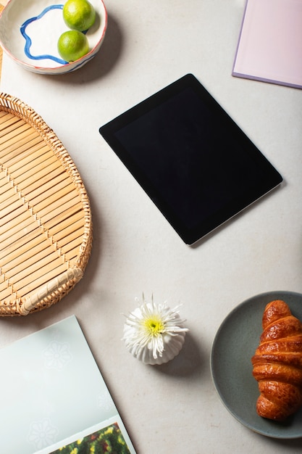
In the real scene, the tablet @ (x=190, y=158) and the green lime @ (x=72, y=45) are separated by 0.27 m, point to point.
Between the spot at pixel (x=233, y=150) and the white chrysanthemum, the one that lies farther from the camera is the spot at pixel (x=233, y=150).
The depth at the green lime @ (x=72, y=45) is 1.22 m.
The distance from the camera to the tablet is 1.22 m.
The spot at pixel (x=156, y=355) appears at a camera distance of 1.08 m.
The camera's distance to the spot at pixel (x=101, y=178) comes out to 1.22 m.
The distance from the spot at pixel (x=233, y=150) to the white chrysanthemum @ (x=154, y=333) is 0.35 m.
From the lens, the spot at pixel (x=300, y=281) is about 1.17 m away.
